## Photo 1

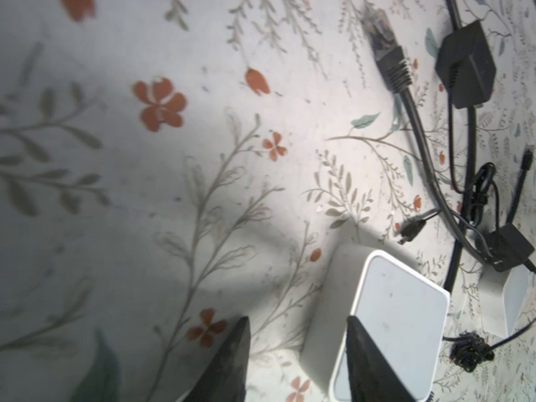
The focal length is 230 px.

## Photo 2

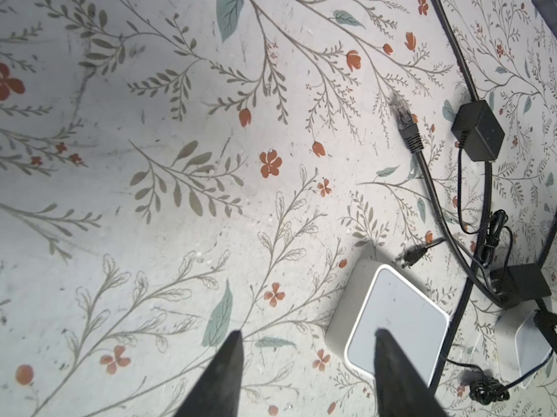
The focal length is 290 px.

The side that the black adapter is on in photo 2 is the right.
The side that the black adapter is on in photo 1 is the right.
